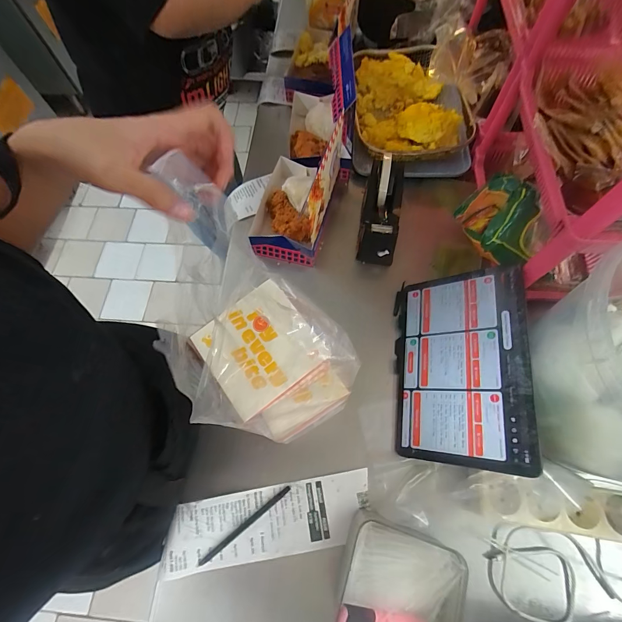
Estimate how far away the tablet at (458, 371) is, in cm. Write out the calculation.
Edge pixels: (492, 267), (492, 472)
Actual size ≈ 26.9 cm
Size in the image = 472 - 267 = 205 px
Focal length ≈ 330 px
Distance from the camera = focal length × actual size / size in the image = 330 × 26.9 / 205 = 43.3 cm
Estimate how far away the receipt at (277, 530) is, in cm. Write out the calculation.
Edge pixels: (167, 543), (359, 505)
Actual size ≈ 24.7 cm
Size in the image = √((359 - 167)² + (543 - 505)²) = 196 px
Distance from the camera = focal length × actual size / size in the image = 330 × 24.7 / 196 = 41.6 cm
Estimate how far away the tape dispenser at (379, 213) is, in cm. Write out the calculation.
Edge pixels: (386, 159), (374, 265)
Actual size ≈ 17.4 cm
Size in the image = √((386 - 374)² + (265 - 159)²) = 107 px
Distance from the camera = focal length × actual size / size in the image = 330 × 17.4 / 107 = 53.7 cm
